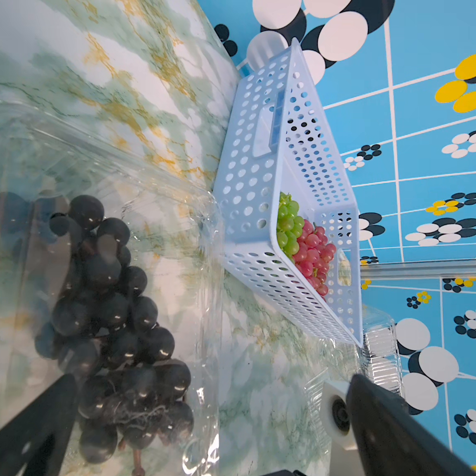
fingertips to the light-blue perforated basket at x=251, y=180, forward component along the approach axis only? Roughly 19 cm
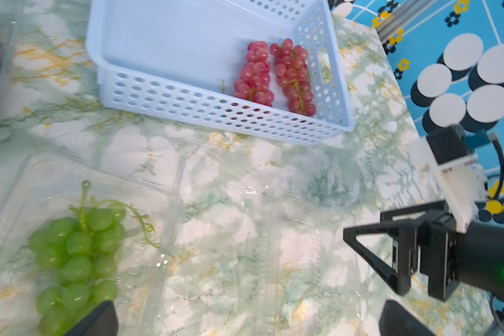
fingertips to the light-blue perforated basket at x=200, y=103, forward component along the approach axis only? Roughly 23 cm
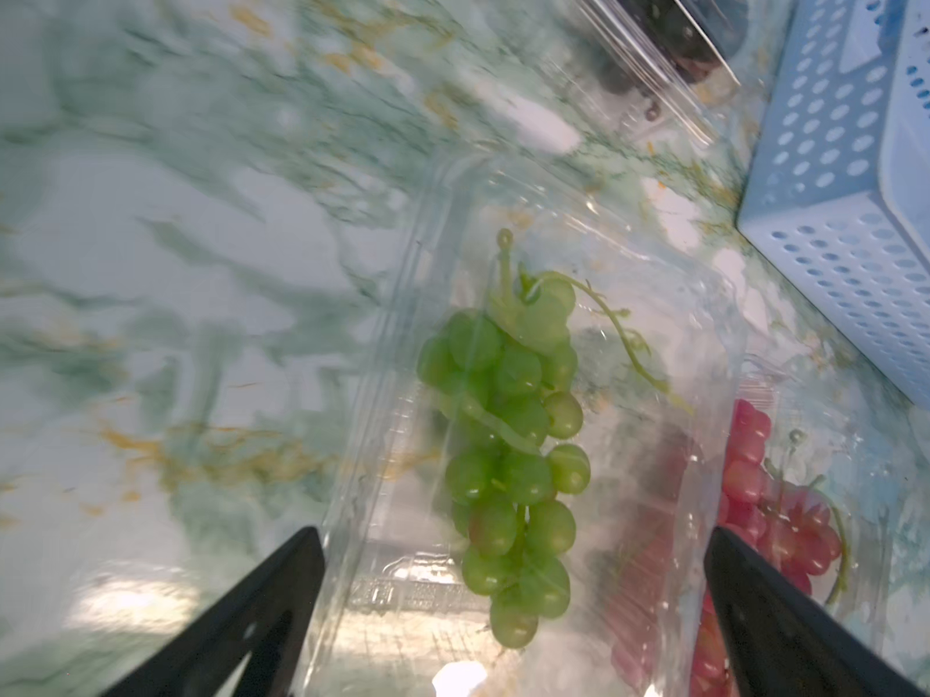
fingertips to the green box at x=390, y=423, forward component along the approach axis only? Roughly 7 cm
